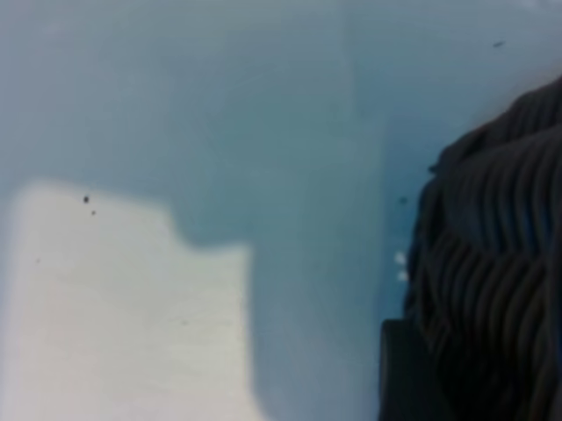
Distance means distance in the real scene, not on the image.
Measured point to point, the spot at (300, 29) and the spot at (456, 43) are five centimetres apart.
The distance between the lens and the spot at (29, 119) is thirteen centimetres.
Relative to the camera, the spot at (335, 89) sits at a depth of thirteen centimetres.
